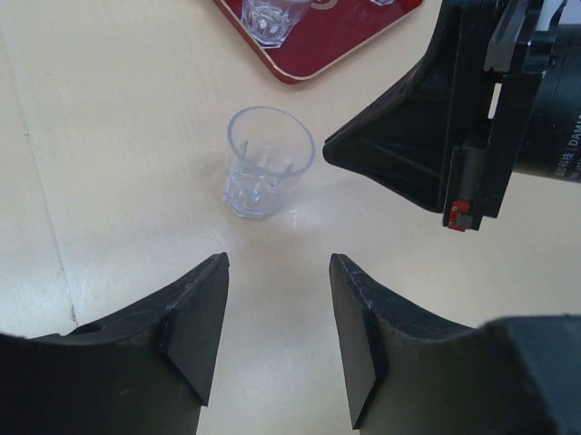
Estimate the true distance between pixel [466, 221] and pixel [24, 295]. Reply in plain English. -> Around 278 mm.
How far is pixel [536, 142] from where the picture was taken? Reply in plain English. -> That's 131 mm.
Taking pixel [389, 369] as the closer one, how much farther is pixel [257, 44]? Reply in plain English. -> It's 260 mm farther away.
